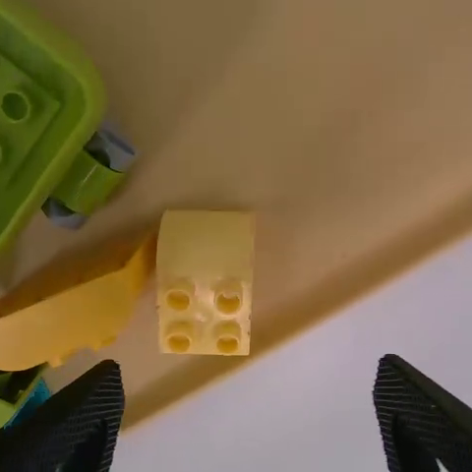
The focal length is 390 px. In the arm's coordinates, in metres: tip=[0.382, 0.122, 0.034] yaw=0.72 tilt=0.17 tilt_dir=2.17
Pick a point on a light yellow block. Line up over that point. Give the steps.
Light yellow block: at (204, 246)
Going straight down, the gripper lands at: (247, 312)
Offset right in the image ≈ -0.014 m
Offset up in the image ≈ 0.022 m
Image right, in the arm's axes = (cos(yaw), sin(yaw)) = (cos(0.72), sin(0.72)) = (0.752, 0.659)
Image up, in the arm's axes = (-sin(yaw), cos(yaw)) = (-0.659, 0.752)
Move = offset right * image right + offset up * image up = -0.014 * (0.752, 0.659) + 0.022 * (-0.659, 0.752) = (-0.025, 0.007) m
Target = tip + move = (0.382, 0.122) + (-0.025, 0.007) = (0.357, 0.129) m
Length of the move = sqrt((-0.025)^2 + 0.007^2) = 0.026 m
Lined up to begin with (within 0.02 m)? 0.026 >= 0.02, so no
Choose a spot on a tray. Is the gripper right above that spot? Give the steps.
Tray: at (376, 127)
Going straight down, the gripper lands at: (247, 312)
Offset right in the image ≈ 0.045 m
Offset up in the image ≈ 0.060 m
Image right, in the arm's axes = (cos(yaw), sin(yaw)) = (cos(0.72), sin(0.72)) = (0.752, 0.659)
Image up, in the arm's axes = (-sin(yaw), cos(yaw)) = (-0.659, 0.752)
Move = offset right * image right + offset up * image up = 0.045 * (0.752, 0.659) + 0.060 * (-0.659, 0.752) = (-0.006, 0.075) m
Target = tip + move = (0.382, 0.122) + (-0.006, 0.075) = (0.376, 0.197) m
Length of the move = sqrt((-0.006)^2 + 0.075^2) = 0.075 m
Lined up (within 0.02 m)? 0.075 >= 0.02, so no
